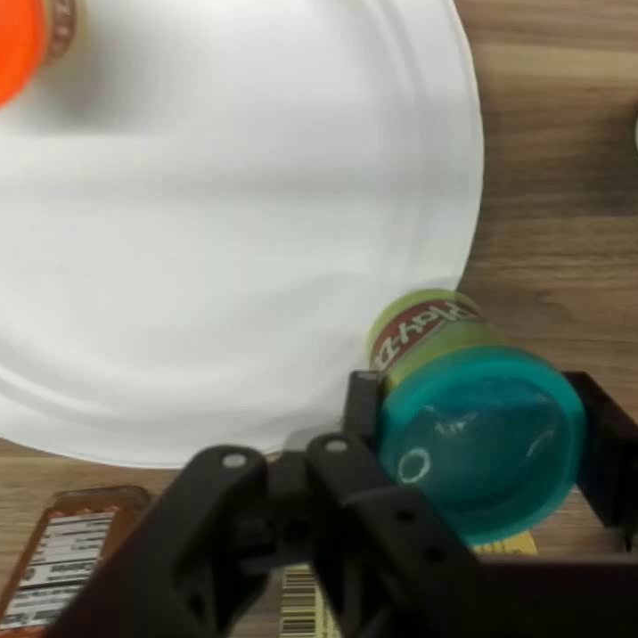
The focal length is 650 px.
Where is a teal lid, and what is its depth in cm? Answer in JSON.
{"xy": [481, 443], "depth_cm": 15.2}
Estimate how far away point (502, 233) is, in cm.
23.4
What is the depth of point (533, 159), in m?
0.221
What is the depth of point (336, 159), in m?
0.217
